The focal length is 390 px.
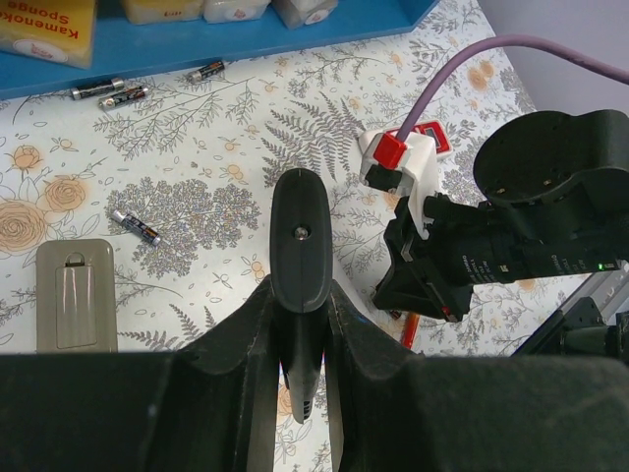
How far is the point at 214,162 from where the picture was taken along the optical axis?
36.1 centimetres

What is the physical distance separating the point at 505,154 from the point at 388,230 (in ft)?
0.360

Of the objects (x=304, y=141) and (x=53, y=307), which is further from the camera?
(x=304, y=141)

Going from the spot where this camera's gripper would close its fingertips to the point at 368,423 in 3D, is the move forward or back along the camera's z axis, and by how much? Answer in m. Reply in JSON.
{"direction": "back", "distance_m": 0.096}

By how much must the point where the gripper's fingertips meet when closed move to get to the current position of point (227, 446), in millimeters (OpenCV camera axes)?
(-9, 10, -98)

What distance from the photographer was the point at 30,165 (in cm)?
29.5

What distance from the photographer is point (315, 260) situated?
0.088m

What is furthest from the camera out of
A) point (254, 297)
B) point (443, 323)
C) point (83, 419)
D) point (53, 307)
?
point (443, 323)

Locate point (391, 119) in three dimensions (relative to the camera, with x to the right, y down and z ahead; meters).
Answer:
(0.106, -0.150, 0.480)

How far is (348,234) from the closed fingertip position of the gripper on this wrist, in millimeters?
262

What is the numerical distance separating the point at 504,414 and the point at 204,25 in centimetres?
43.5

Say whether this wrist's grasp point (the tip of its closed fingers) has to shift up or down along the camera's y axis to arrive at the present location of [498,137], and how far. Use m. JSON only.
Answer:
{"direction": "up", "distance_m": 0.076}

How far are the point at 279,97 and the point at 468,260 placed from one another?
260 mm

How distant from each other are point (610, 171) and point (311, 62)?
35.0 centimetres

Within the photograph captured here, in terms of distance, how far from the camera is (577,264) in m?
0.241

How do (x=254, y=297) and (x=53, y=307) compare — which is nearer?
(x=254, y=297)

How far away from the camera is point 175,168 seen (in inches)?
13.53

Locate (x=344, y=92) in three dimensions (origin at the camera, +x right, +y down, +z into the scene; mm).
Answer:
(45, -174, 457)

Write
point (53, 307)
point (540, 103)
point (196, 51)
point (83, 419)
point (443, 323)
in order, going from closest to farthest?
point (83, 419) → point (53, 307) → point (196, 51) → point (443, 323) → point (540, 103)

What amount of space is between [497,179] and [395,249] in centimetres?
11.2

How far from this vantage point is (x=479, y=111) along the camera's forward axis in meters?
0.565

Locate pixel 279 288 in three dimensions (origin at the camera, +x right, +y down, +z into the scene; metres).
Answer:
(-0.006, 0.011, 0.086)

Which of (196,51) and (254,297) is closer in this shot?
(254,297)

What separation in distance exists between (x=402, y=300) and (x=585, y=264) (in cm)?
15.4

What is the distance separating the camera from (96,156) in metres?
0.317

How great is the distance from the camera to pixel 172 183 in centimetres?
33.9

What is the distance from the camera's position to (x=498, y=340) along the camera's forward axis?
0.462 metres
